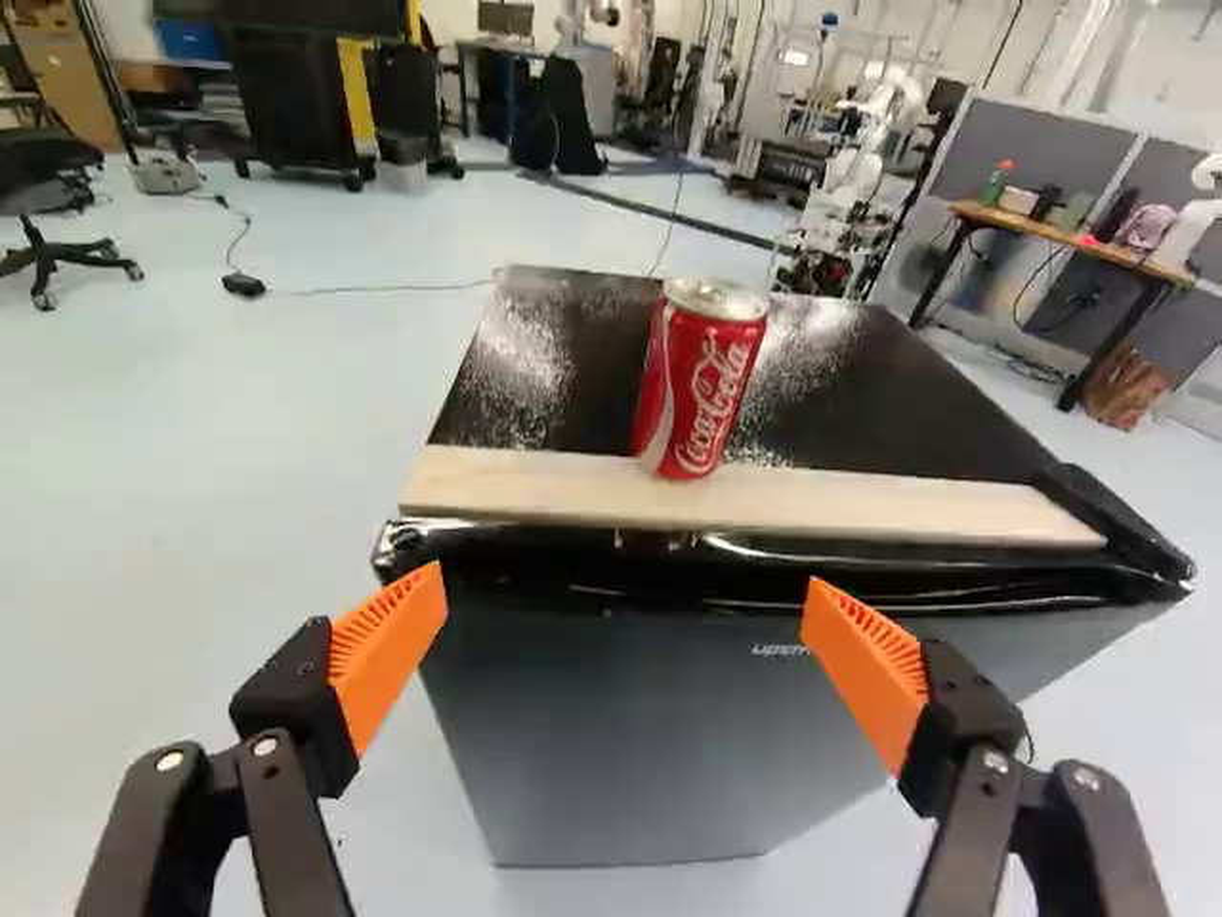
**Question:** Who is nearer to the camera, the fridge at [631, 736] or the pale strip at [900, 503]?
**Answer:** the pale strip

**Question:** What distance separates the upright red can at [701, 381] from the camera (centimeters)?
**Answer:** 23.4 cm

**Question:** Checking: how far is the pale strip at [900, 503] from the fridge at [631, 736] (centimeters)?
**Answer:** 26.2 cm

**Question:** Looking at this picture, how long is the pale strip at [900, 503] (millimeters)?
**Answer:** 427 mm

